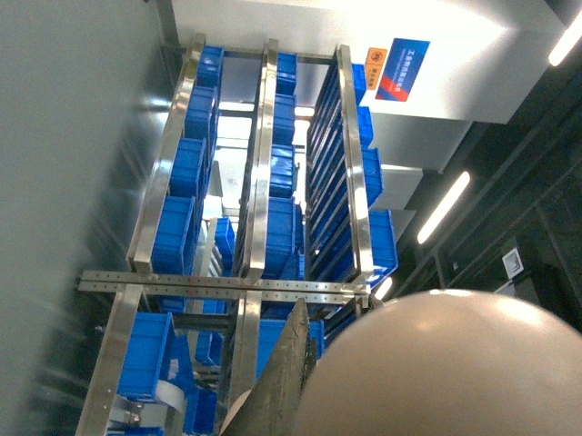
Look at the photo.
The camera sees pixel column 523, row 351 at a depth of 0.064 metres.
In camera coordinates, pixel column 356, row 404 has a depth of 0.064 metres.
Pixel column 155, row 361 has a depth from the camera of 1.532 metres.
From the viewpoint of this photo, pixel column 317, row 364 is 0.078 metres away.
Pixel column 477, row 375 and pixel column 515, row 364 sit about 0.007 metres from each other.
Pixel column 515, row 364 lies at roughly 0.062 metres from the camera.
